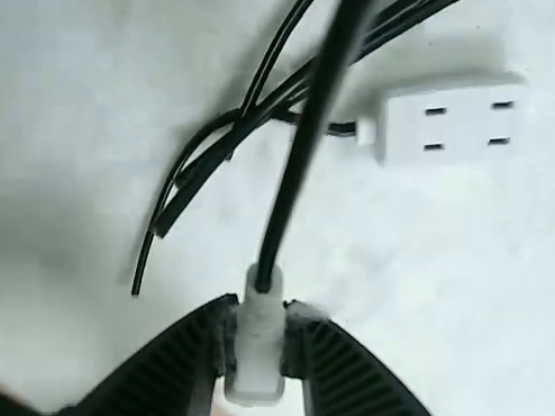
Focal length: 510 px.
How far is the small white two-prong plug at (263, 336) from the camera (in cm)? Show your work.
Real size ≈ 1.2 cm
Opposite edges: (234, 334), (284, 338)
Apparent size = √((284 − 234)² + (338 − 334)²) = 50 px
Distance = focal length × real size / apparent size = 510 × 1.2 / 50 = 12.2 cm
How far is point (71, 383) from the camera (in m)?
0.242
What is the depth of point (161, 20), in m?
0.177
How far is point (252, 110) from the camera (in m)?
0.183
